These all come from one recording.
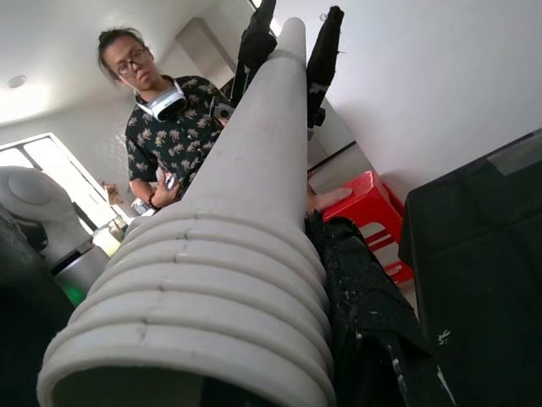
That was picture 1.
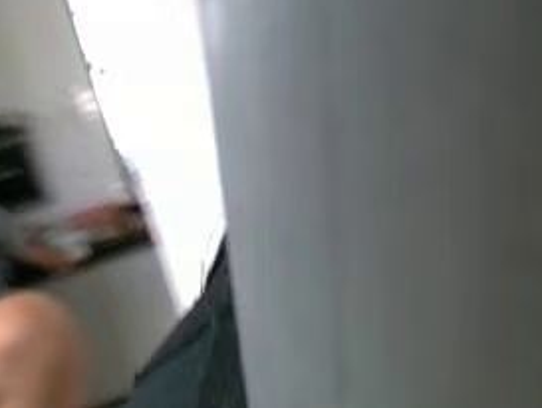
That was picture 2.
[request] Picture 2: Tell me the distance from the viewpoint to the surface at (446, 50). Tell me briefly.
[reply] About 42 mm.
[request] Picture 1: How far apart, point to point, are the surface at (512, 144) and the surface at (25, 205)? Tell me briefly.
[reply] ~612 mm
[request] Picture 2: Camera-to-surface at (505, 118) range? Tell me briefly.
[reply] It's roughly 42 mm from the lens.
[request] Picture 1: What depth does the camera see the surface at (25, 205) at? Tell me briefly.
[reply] Depth: 318 mm.
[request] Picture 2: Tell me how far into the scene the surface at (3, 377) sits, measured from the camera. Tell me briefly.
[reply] Somewhere near 965 mm.
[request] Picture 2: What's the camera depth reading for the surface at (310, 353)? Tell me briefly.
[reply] Maybe 58 mm.
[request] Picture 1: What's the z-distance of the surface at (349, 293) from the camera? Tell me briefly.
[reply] Somewhere near 67 mm.
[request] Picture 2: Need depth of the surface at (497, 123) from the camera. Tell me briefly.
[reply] The depth is 42 mm.
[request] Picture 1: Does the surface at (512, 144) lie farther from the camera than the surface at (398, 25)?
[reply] no
